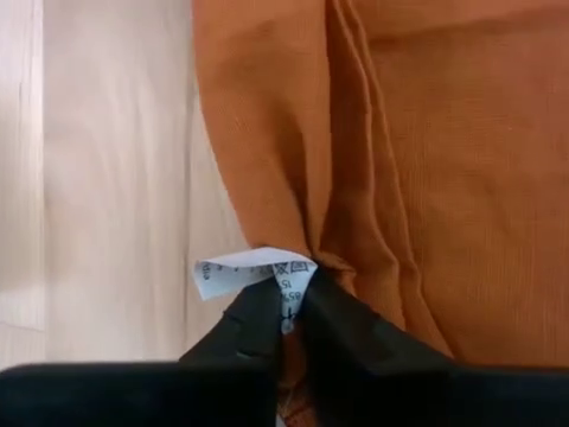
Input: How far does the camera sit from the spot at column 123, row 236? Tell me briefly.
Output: Roughly 12.0 cm from the viewpoint.
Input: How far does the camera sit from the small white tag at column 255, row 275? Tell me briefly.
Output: Roughly 9.4 cm from the viewpoint.
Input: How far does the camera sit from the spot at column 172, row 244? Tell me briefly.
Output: Roughly 11.4 cm from the viewpoint.
